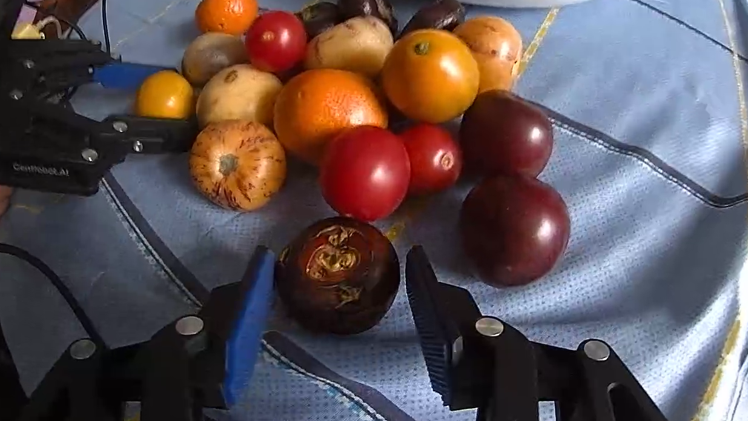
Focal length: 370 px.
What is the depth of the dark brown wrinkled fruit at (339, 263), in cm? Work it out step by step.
True span: about 3.9 cm
Endpoints: (331, 334), (345, 216)
Span in pixels = sqrt((345 - 331)^2 + (334 - 216)^2) = 119 px
Distance = focal length * true span / span in pixels = 370 * 3.9 / 119 = 12.1 cm
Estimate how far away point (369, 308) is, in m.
0.108
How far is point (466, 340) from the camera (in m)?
0.071
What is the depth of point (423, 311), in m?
0.093
